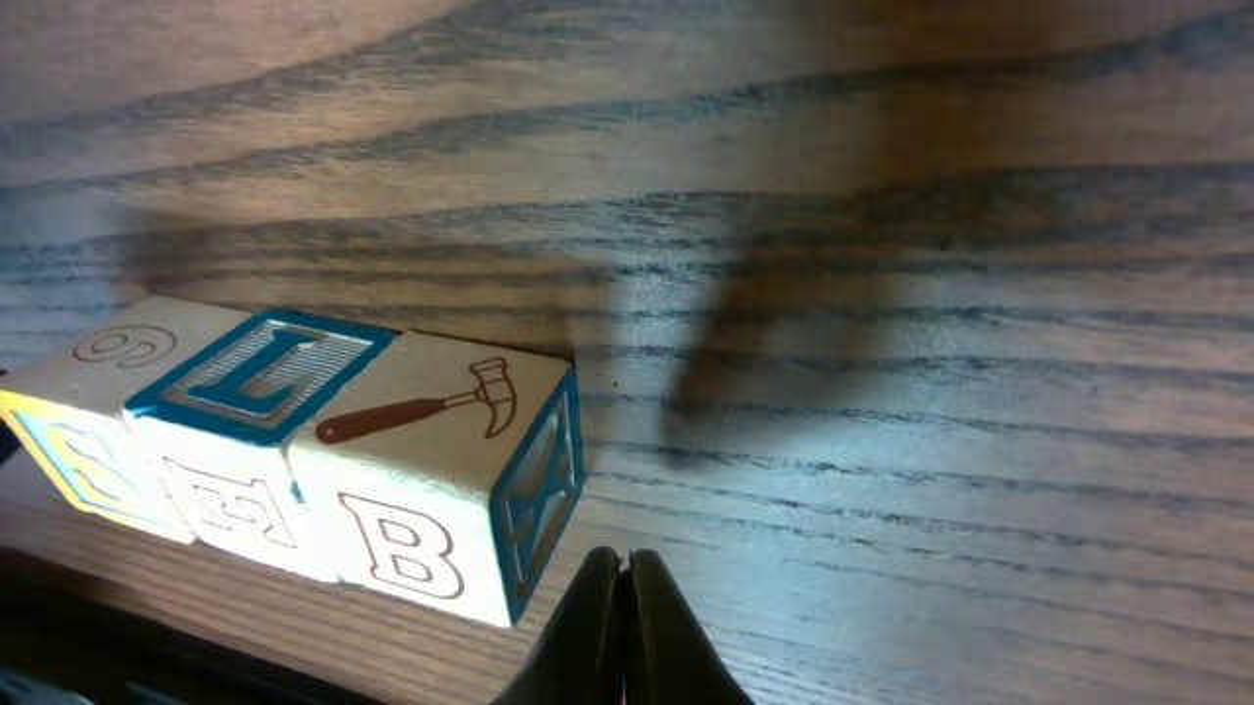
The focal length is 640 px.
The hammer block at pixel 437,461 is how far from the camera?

Approximately 0.082 m.

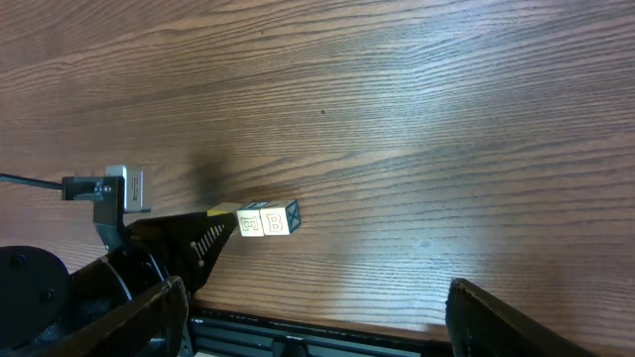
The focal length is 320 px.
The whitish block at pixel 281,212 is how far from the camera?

Approximately 0.330 m.

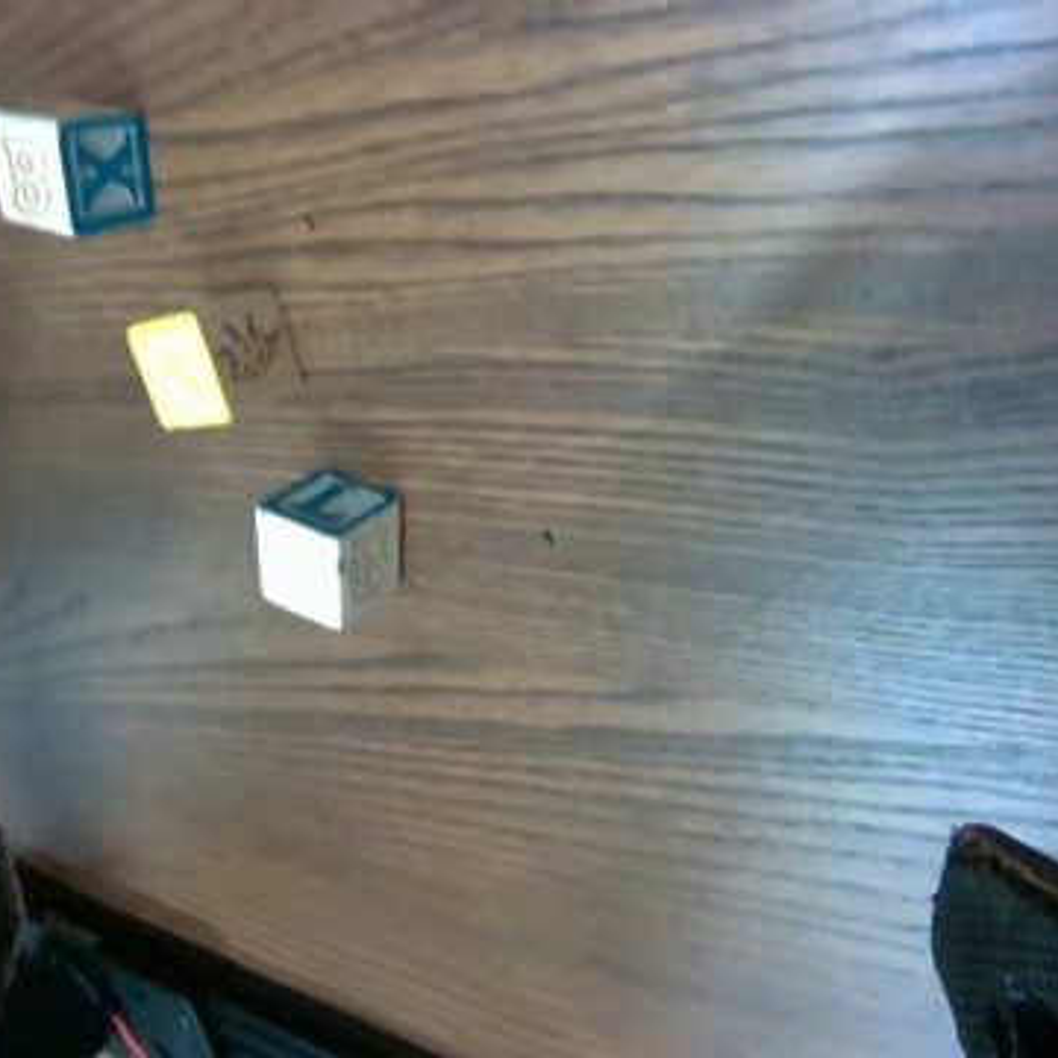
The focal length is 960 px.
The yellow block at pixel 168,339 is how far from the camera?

Approximately 0.254 m.

